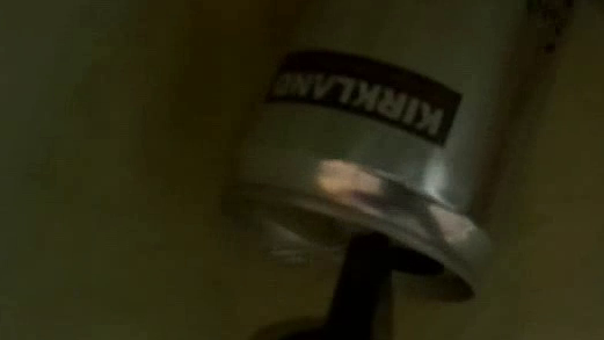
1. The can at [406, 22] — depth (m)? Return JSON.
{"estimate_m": 0.156}
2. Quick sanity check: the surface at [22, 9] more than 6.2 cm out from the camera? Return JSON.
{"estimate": true}
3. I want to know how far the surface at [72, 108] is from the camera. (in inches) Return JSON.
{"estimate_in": 5.5}
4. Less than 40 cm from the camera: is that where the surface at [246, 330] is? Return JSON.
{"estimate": true}
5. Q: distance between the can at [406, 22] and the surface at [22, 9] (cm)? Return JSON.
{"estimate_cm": 6.5}
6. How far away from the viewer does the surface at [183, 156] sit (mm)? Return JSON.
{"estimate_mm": 170}
